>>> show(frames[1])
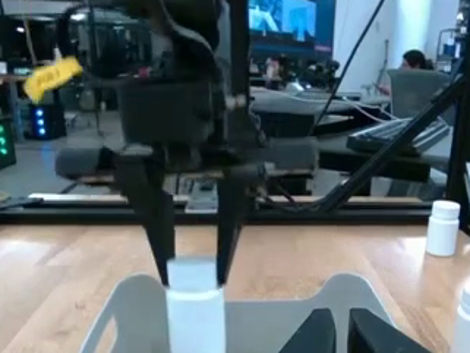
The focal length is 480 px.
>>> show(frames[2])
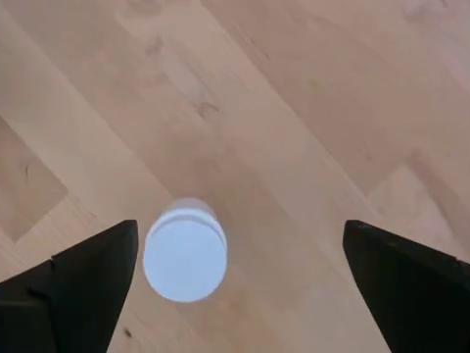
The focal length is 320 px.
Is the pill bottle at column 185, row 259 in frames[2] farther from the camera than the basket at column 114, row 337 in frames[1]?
no
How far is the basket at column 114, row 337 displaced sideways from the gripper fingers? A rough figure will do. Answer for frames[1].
left: 141 mm
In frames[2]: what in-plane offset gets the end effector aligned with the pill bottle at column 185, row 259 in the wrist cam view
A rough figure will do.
left: 21 mm; down: 25 mm
